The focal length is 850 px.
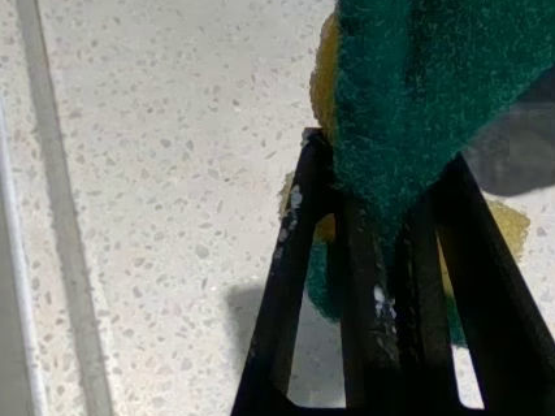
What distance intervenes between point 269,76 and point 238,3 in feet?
0.144

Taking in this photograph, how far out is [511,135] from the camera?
36.4 centimetres

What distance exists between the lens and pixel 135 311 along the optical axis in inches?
12.66

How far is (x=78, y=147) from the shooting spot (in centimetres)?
35.5

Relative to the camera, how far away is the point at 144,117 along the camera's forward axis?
36.0 cm

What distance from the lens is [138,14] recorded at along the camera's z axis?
1.268 feet

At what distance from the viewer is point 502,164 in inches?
13.71

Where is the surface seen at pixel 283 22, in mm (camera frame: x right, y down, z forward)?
(3, -84, 379)

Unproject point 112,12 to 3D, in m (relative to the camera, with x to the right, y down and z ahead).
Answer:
(-0.075, -0.090, 0.387)

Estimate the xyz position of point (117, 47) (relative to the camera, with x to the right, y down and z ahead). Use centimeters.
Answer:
(-7.1, -7.2, 37.8)

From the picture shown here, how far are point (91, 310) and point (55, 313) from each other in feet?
0.044

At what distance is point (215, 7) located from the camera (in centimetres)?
38.5

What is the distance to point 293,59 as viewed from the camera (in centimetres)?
36.9

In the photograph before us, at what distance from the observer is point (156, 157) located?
1.150 ft
